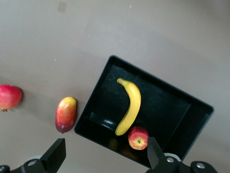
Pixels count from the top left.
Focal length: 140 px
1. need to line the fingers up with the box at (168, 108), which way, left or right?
right
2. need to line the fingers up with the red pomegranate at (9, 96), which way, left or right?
left
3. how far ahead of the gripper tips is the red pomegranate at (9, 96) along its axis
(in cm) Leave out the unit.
25.8
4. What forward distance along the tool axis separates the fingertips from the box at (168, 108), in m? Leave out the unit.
0.312
